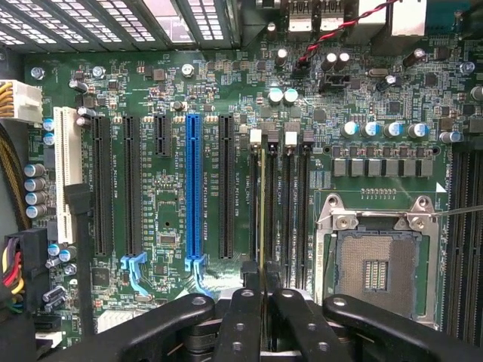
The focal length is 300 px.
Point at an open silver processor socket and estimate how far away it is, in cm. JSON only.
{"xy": [376, 268], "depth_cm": 18.9}
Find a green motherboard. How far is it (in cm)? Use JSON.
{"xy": [162, 191], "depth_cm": 19.5}
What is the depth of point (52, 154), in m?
0.192
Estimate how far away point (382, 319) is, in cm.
9.1
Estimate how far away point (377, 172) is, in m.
0.179
